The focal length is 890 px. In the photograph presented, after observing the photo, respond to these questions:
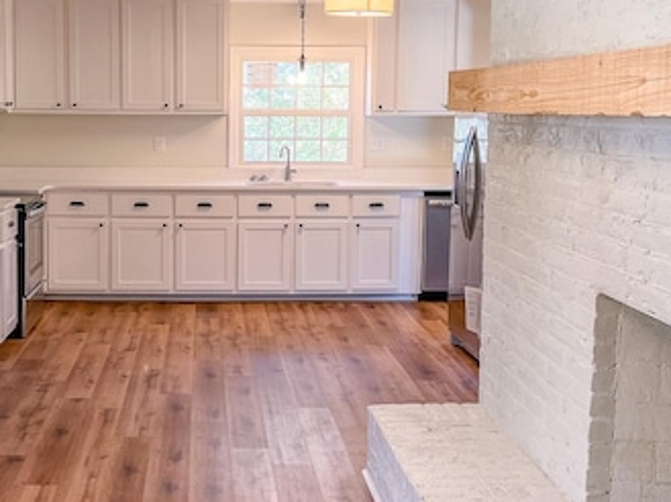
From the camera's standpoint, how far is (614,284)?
256 cm

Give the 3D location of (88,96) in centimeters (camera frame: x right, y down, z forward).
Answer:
(-189, -118, 664)

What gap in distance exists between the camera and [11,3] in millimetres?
6354

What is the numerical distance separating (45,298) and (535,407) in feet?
15.0

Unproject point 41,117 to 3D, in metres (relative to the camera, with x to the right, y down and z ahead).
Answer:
(-2.37, -1.08, 6.95)

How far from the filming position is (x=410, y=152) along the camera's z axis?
24.3ft

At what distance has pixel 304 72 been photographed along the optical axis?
722 cm

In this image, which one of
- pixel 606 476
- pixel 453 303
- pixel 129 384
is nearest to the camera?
pixel 606 476

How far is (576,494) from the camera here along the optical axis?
9.10 feet

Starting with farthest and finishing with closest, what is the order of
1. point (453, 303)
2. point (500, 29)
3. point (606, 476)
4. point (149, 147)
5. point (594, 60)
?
point (149, 147) > point (453, 303) > point (500, 29) > point (606, 476) > point (594, 60)

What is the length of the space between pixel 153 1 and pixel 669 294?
5.19m

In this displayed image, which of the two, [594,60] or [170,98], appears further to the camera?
[170,98]

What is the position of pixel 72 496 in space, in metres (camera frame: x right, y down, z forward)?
(-1.01, 0.95, 3.38)

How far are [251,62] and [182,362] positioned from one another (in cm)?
293

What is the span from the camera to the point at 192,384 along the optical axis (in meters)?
4.82

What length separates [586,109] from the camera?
7.62 feet

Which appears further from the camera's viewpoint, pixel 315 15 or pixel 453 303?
pixel 315 15

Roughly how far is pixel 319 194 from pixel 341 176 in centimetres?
61

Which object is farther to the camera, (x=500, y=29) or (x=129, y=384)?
(x=129, y=384)

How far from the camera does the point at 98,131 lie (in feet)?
23.1

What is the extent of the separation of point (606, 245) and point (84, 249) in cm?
476

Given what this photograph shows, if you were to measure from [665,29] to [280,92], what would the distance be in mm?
5128

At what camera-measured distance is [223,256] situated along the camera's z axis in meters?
6.73
